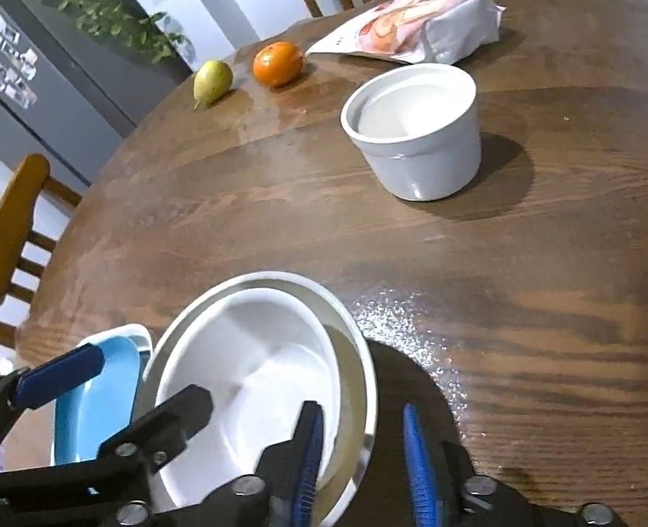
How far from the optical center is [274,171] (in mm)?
349

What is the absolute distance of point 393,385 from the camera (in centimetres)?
19.4

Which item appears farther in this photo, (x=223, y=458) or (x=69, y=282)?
(x=69, y=282)

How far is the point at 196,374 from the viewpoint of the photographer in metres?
0.204

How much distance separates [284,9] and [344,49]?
46.58 inches

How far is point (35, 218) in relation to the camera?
5.124 ft

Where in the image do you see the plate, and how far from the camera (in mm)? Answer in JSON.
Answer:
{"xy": [363, 379], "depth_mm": 142}

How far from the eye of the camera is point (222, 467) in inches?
7.36

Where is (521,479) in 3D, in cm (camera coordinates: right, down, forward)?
(8.8, 9.6, 13.9)

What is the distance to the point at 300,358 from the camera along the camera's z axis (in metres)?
0.204

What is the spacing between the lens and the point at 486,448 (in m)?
0.155

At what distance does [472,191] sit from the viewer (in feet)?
0.782

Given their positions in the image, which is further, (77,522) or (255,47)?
(255,47)

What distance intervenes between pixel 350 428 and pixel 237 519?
0.072 meters

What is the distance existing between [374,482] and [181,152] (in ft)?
1.498

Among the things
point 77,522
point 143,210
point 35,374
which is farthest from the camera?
point 143,210

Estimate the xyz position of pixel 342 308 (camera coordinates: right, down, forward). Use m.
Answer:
(0.008, 0.019, 0.161)

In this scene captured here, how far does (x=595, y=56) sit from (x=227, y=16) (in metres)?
1.399
